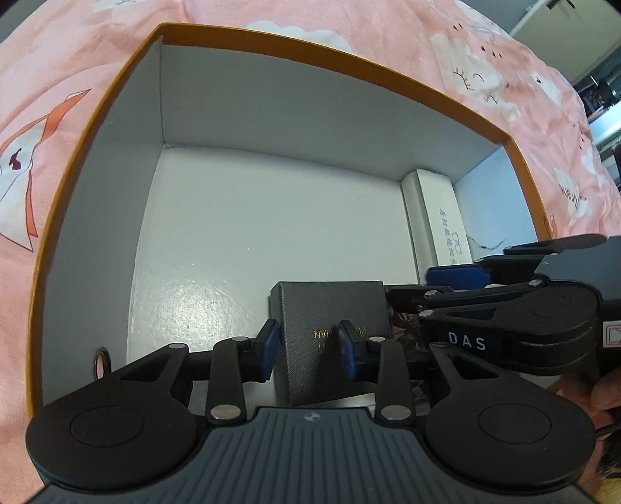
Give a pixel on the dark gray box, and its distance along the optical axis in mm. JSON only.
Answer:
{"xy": [330, 310], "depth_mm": 167}

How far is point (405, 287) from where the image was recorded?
0.180m

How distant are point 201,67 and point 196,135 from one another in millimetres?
69

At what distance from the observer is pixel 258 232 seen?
215mm

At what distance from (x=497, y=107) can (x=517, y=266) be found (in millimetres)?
375

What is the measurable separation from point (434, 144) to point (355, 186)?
0.278 feet

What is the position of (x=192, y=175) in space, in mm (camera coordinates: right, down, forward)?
(-95, -66, 210)

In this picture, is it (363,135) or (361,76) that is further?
(363,135)

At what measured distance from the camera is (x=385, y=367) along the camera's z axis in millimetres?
83

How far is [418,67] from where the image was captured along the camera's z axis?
26.0cm

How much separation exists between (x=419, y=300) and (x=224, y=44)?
0.199 metres

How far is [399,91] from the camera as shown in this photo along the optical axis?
6.91 inches

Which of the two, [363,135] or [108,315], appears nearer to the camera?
[108,315]

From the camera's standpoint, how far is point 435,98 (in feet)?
0.586

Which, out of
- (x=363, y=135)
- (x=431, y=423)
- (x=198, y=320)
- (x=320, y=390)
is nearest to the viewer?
(x=431, y=423)

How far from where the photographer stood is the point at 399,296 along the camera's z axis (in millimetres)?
180

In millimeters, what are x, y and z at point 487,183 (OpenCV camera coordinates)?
(173, -74, 241)

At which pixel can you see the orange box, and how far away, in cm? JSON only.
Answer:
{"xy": [422, 92], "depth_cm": 17.4}

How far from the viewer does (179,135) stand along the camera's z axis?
20.3cm
